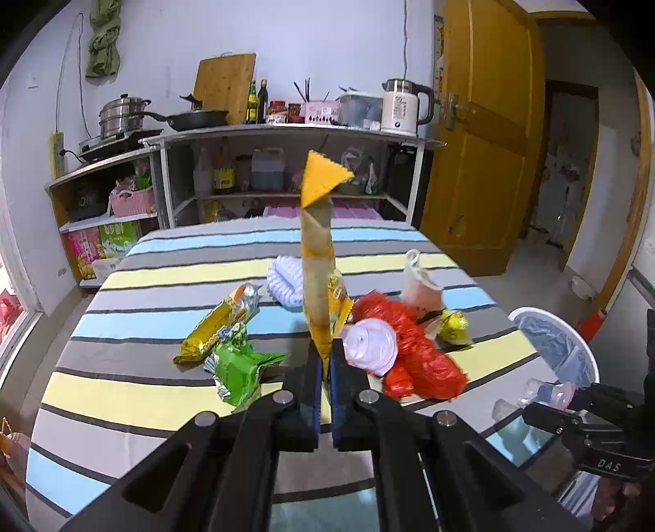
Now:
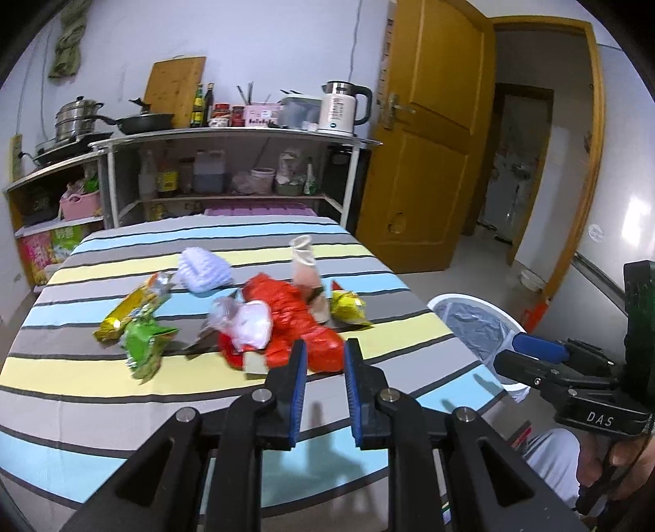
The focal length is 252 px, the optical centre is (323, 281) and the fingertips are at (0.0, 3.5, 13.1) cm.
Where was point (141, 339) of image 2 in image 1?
[241, 369]
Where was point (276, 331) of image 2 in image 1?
[397, 358]
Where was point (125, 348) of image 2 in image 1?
[211, 372]
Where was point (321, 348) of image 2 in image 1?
[441, 377]
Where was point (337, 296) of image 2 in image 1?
[445, 316]
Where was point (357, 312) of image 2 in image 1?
[465, 334]
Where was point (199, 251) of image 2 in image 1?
[292, 261]
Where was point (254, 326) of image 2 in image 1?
[373, 353]
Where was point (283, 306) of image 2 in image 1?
[405, 331]
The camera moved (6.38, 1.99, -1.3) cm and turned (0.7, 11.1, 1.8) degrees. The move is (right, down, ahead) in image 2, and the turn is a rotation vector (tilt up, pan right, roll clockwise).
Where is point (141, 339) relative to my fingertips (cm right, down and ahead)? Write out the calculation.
In image 1: (241, 369)
Lens distortion: too large to triangulate
Estimated depth ~ 16.7 cm
Right of the camera ~ -15.3 cm
Down from the camera ~ 4.9 cm
Offset = (right, down, depth) - fingertips = (-15.3, 4.9, 16.7) - (0.0, 3.5, 13.1) = (-15.3, 1.4, 3.6) cm
Is that point where the fingertips would close? no
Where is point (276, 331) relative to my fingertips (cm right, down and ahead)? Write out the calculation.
In image 1: (397, 358)
Lens distortion: too large to triangulate
Estimated depth ~ 20.6 cm
Right of the camera ~ -4.0 cm
Down from the camera ~ 4.2 cm
Offset = (right, down, depth) - fingertips = (-4.0, 4.2, 20.6) - (0.0, 3.5, 13.1) = (-4.0, 0.7, 7.5) cm
Is that point where the fingertips would close? no
